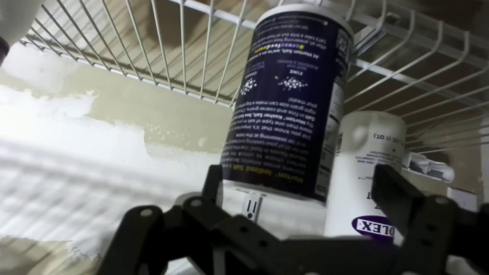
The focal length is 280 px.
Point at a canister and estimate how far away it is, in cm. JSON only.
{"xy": [290, 99], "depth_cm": 18.9}
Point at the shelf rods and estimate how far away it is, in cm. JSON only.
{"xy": [214, 13], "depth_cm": 23.9}
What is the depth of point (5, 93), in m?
0.441
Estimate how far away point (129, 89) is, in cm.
48.0
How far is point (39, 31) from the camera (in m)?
0.404
